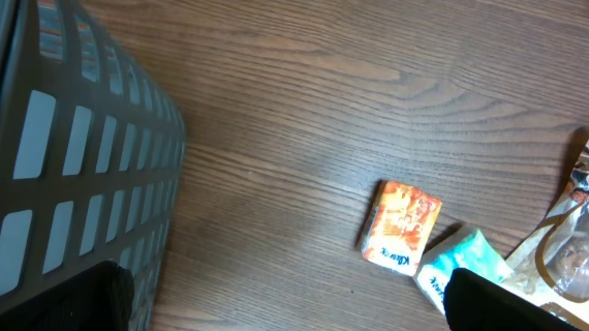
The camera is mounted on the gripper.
**From the camera, how far is the spot at (572,5)? (Unit: cm) Format: JSON**
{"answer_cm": 33.6}

**Which of the spot at (397,90) and the spot at (61,223) is at the front, depth-wise? Format: JSON**
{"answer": "spot at (61,223)"}

**how far is it the spot at (220,246) to the spot at (322,242)
(Unit: cm) Format: JSON**
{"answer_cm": 10.2}

**I'd like the distance from the camera to the spot at (435,320). (Unit: cm) Format: JSON**
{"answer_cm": 33.4}

**The spot at (322,242): less than 15 centimeters from camera? Format: JSON**
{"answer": false}

**Distance, the spot at (234,102) to the spot at (397,90)? (Unit: cm) Format: JSON**
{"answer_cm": 16.3}

**Distance, the spot at (572,5) to the spot at (61,223)? (Unit: cm) Format: JSON**
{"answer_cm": 45.9}

**What depth does the camera see the spot at (234,102) at? (Unit: cm) Format: JSON**
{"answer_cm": 33.5}

